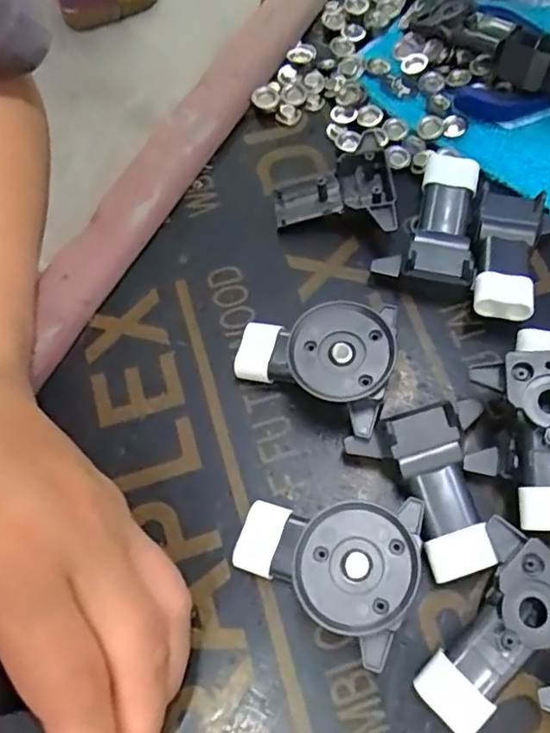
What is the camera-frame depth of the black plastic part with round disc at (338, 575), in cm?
21.0
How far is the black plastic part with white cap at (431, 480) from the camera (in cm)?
22.0
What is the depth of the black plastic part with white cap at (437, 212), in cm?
26.4
